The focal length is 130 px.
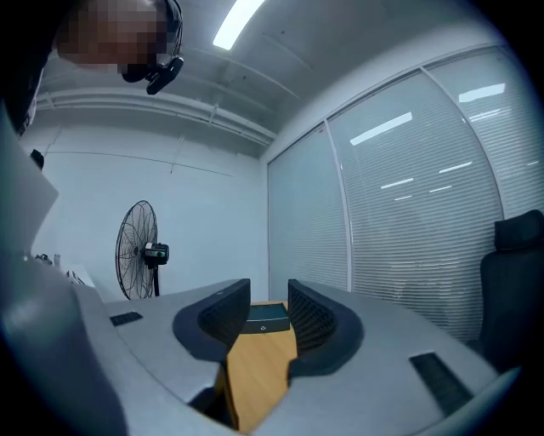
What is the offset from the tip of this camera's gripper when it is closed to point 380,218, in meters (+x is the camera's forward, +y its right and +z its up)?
(0.616, 0.764, 0.035)

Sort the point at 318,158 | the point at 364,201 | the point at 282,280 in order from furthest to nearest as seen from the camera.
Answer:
the point at 282,280 > the point at 318,158 > the point at 364,201

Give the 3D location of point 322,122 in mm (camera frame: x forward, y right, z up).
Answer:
(1176, 577, 1037)

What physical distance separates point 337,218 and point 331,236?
0.163 metres

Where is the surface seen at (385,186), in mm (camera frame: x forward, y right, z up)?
(703, 801, 207)

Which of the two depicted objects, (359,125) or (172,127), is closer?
(359,125)

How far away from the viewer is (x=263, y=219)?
75.24 inches

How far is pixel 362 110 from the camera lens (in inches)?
31.91

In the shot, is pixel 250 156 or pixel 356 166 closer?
pixel 356 166

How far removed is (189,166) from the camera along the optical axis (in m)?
1.600

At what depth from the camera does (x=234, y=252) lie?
1.664 m

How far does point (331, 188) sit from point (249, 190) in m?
1.324

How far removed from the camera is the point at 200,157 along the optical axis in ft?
5.624

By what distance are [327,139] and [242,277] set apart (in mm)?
1955

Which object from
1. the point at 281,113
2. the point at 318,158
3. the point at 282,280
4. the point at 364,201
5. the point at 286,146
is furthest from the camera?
the point at 281,113

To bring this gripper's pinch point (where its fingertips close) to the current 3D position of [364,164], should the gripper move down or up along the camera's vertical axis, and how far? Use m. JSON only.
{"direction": "up", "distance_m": 0.453}

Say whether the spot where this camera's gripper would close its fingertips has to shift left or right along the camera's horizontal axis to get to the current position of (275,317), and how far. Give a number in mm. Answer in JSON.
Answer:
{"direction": "right", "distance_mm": 31}

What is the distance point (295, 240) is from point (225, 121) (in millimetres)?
1871

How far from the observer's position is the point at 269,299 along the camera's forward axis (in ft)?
5.378

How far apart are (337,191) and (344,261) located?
1.919 ft

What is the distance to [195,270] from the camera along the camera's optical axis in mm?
1359

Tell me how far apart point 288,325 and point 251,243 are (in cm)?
139.7

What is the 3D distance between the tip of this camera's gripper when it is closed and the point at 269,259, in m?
1.721

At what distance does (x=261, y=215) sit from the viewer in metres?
1.974

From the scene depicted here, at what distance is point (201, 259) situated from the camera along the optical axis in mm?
1433

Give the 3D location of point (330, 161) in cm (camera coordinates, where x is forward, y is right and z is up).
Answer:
(110.2, 56.9, 51.8)

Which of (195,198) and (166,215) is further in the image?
(195,198)
